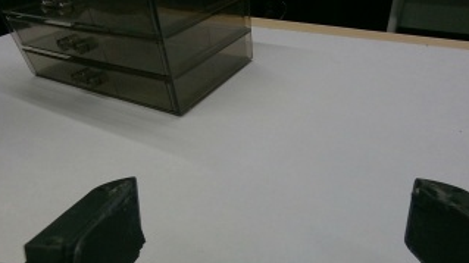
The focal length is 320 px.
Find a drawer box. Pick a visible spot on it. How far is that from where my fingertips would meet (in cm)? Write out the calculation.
Where the fingertips would meet: pixel (270, 191), depth ≈ 11.2 cm
Drawer box: pixel (133, 41), depth ≈ 25.9 cm
Forward = object depth - fingertip depth = 25.9 - 11.2 = 14.7 cm
Right of the fingertips ≈ -10.0 cm
Down from the fingertips ≈ -11.3 cm
Total distance = √(forward² + right² + down²) = √(14.7² + (-10.0)² + (-11.3)²) = 21.1 cm
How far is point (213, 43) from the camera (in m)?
0.295
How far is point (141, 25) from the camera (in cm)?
24.3
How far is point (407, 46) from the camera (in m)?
0.357
